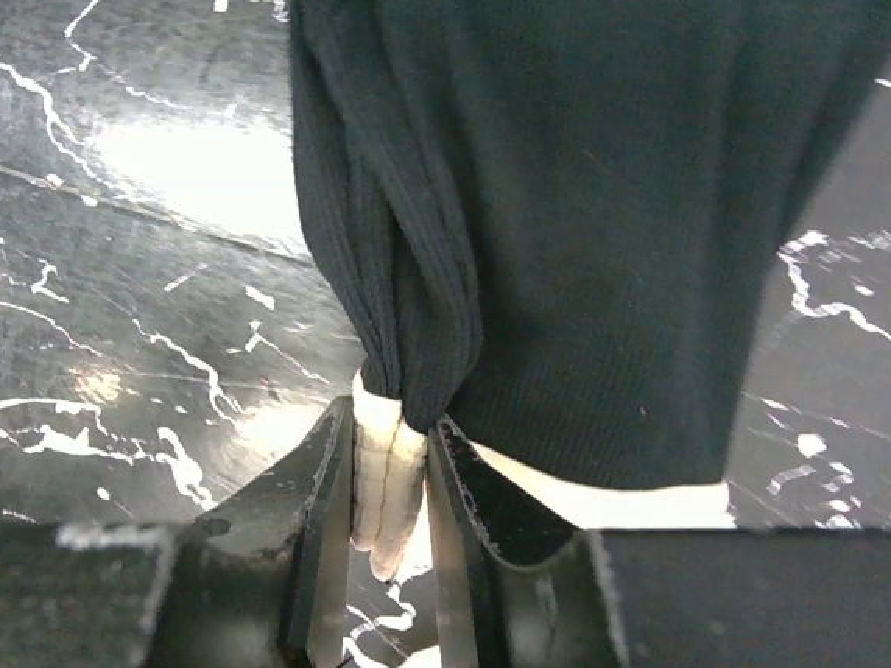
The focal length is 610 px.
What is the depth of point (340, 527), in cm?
11.8
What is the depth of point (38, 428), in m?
0.192
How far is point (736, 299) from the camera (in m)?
0.154
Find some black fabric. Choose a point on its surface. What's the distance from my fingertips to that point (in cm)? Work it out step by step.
Where the fingertips would meet: at (391, 424), depth ≈ 14.9 cm
Black fabric: at (559, 165), depth ≈ 14.2 cm
Forward = object depth - fingertip depth = 14.2 - 14.9 = -0.7 cm
Right of the fingertips ≈ 3.9 cm
Down from the fingertips ≈ -6.1 cm
Total distance = sqrt(forward^2 + right^2 + down^2) = sqrt((-0.7)^2 + 3.9^2 + (-6.1)^2) = 7.3 cm
